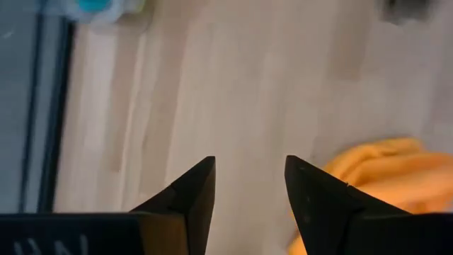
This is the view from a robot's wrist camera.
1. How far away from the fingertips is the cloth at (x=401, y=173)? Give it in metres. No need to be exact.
Roughly 0.28 m.
